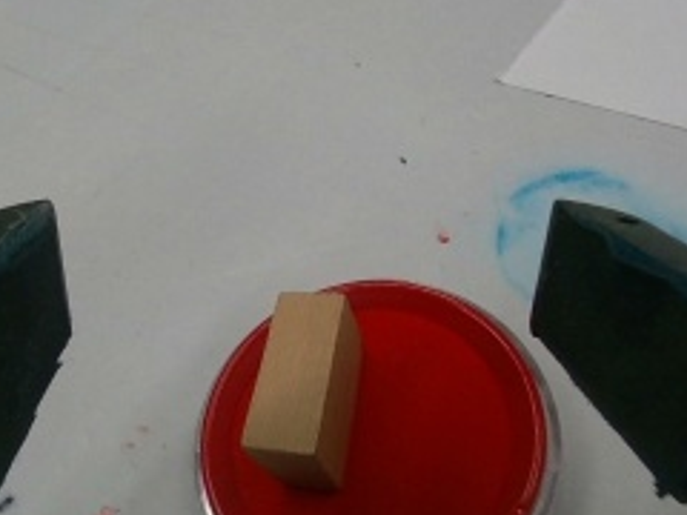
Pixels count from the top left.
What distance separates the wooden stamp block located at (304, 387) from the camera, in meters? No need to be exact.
0.12 meters
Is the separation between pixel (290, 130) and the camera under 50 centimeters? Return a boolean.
True
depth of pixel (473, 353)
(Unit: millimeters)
145 millimeters
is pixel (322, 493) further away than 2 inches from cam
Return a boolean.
True
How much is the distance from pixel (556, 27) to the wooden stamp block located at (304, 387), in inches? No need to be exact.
7 inches
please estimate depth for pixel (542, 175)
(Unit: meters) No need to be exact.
0.19 meters
